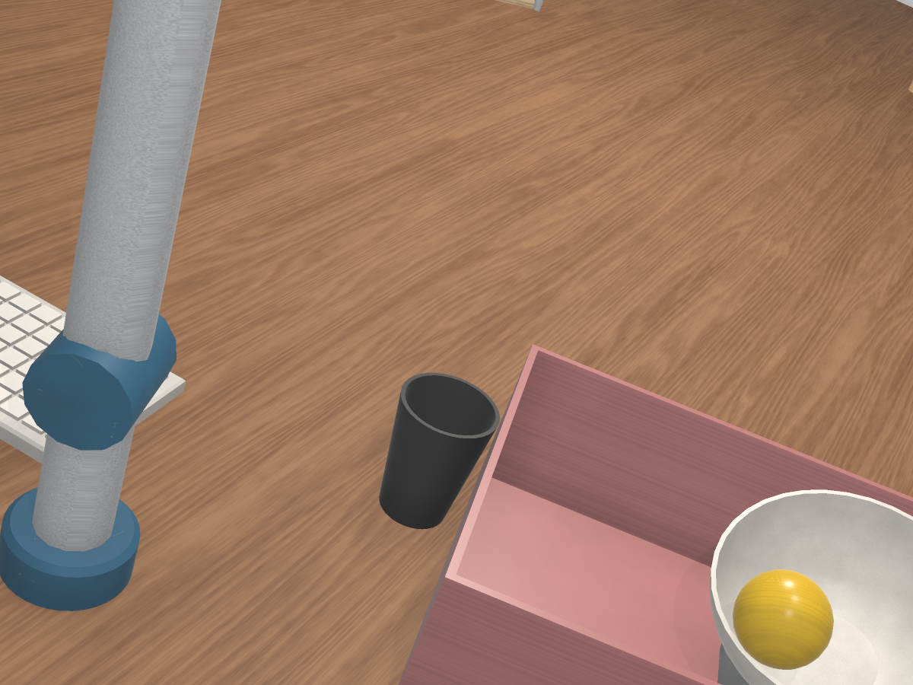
(1) What is the depth value of the point at 487,482, in cm?
Solution: 72.5 cm
(2) What is the depth value of the ball at 783,619, in cm?
Solution: 69.4 cm
(3) What is the depth value of the cup at 431,452, in cm?
Solution: 81.2 cm
(4) What is the depth value of the point at 201,319, in cm?
Solution: 98.5 cm
